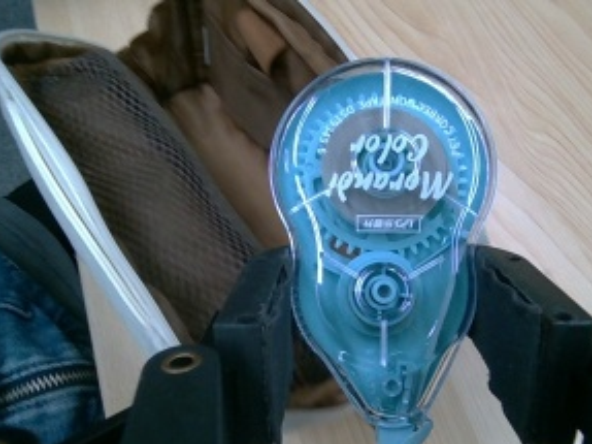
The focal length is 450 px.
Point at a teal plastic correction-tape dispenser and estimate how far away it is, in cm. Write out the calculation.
Location: (382, 172)
Opposite edges: (293, 256), (474, 286)
Span in pixels = √((474 - 293)² + (286 - 256)²) = 183 px
Real span ≈ 3.9 cm
Depth = focal length · real span / span in pixels = 450 · 3.9 / 183 = 9.6 cm
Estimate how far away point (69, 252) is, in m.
0.303
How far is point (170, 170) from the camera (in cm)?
18.6
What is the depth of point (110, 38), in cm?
30.2
